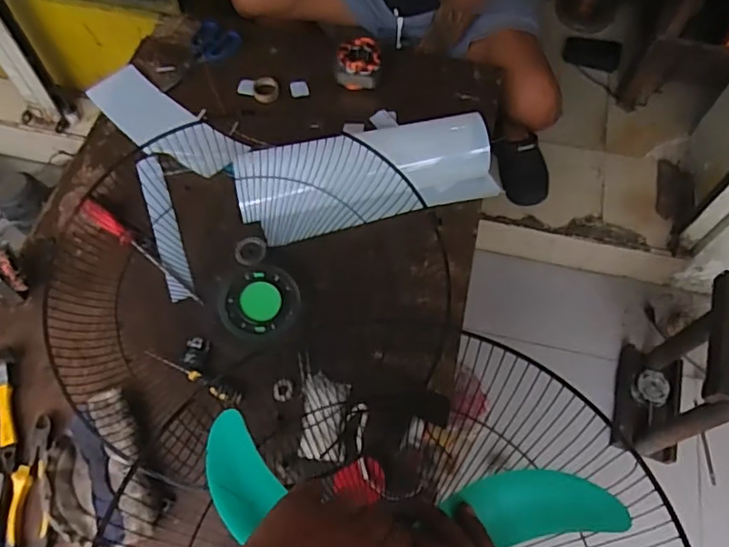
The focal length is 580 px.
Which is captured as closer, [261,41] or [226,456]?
[226,456]

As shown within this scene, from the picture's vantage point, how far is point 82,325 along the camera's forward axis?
2.602 ft

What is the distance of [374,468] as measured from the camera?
2.277 feet

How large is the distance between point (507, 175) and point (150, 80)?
2.932 ft

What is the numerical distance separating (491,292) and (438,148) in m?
0.731

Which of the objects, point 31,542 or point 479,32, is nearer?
point 31,542

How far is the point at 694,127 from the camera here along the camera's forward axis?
156.1cm

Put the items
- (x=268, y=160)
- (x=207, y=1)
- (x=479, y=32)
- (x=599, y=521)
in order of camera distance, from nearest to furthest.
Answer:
(x=599, y=521) < (x=268, y=160) < (x=479, y=32) < (x=207, y=1)

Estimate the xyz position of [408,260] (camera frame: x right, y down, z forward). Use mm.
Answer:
(63, -19, 825)

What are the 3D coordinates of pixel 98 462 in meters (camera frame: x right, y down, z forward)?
(-0.318, 0.227, 0.691)

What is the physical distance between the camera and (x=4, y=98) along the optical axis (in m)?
1.632

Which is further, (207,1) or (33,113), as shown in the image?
(33,113)

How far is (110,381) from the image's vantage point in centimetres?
75.7

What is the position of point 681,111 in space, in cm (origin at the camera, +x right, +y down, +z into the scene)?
(86.9, -44.5, 158.3)

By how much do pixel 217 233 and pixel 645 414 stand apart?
112.0 centimetres

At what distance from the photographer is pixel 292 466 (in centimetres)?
70.0

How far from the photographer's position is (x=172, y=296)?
0.806m

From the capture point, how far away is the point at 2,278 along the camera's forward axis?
75.3cm

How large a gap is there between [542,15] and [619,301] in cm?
93.5

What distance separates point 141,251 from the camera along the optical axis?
2.687 feet

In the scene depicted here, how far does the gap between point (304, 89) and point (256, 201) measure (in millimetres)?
277

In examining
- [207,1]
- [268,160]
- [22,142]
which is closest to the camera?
[268,160]

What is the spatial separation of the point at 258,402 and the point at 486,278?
933 millimetres
